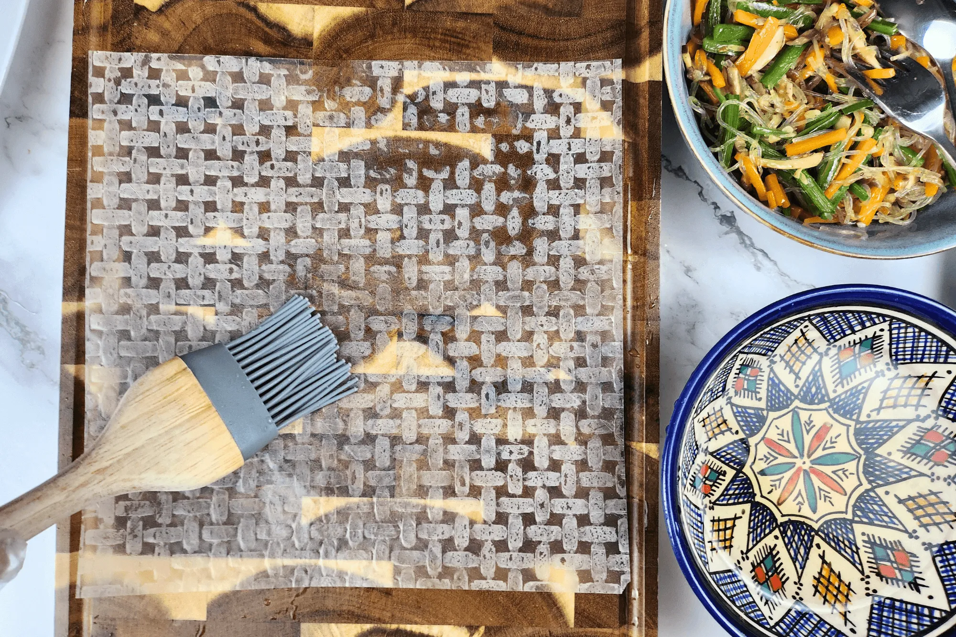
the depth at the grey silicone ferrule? approximately 30.5 cm
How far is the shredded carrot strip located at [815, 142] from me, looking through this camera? approximately 31.9 cm
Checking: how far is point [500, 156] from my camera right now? approximately 33.7 cm
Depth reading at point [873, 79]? approximately 31.6 cm
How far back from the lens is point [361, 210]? approximately 33.4 cm
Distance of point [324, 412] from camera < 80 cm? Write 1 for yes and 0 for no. 1
